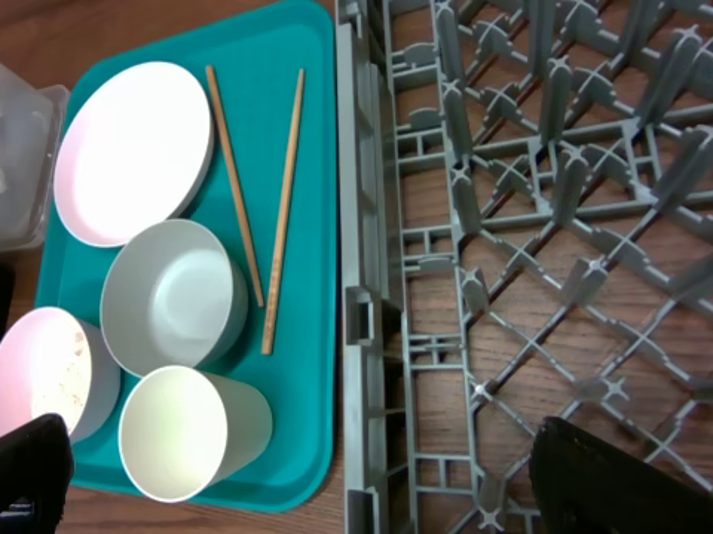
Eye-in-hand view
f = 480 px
How far is it from the fingertips to the white bowl seen at <176, 287>? Tell me briefly.
It measures 32.5 cm.
